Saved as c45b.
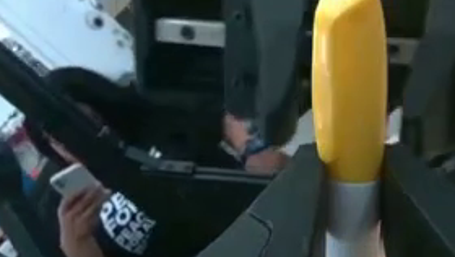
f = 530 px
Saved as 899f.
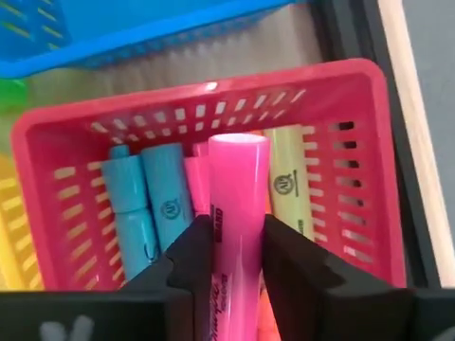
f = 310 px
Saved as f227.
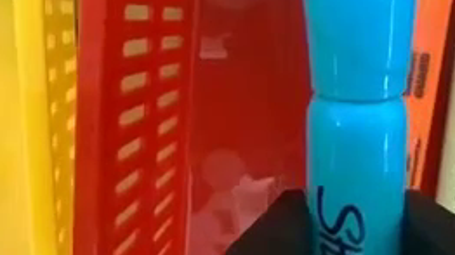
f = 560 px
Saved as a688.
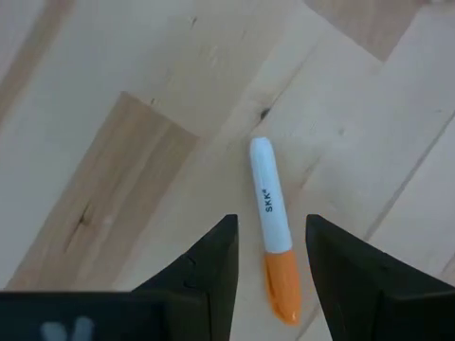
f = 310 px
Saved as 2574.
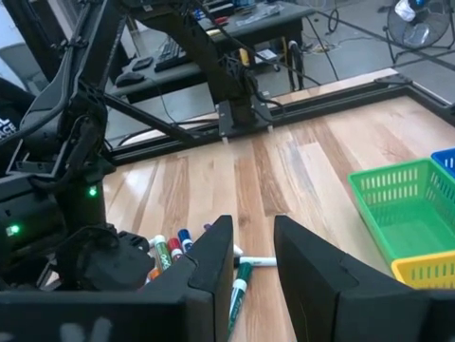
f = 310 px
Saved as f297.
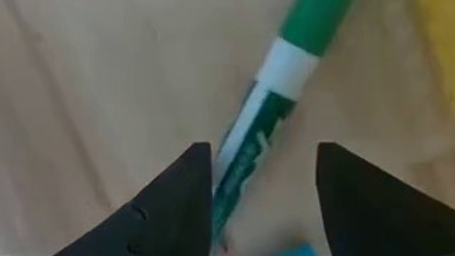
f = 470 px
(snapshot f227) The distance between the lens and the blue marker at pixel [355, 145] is 0.085 m.
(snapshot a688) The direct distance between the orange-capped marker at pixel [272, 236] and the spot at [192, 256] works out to 0.069 m.
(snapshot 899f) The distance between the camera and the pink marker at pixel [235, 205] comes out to 0.083 m.
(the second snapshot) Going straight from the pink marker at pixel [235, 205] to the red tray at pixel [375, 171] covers 0.053 m.
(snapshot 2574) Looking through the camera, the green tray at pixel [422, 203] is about 0.419 m away.
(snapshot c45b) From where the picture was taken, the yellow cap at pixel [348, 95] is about 0.090 m away.
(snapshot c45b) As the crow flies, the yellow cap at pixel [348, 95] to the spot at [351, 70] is 0.004 m.
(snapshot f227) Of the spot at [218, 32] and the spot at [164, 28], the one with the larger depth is the spot at [218, 32].
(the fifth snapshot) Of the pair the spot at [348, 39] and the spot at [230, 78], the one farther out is the spot at [348, 39].
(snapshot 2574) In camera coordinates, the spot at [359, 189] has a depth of 0.426 m.
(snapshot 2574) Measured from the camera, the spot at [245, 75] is 0.671 m away.
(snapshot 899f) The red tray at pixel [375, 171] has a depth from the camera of 0.105 m.
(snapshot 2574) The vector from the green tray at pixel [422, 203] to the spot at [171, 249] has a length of 0.360 m.
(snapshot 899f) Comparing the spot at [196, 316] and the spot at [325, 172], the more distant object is the spot at [325, 172].
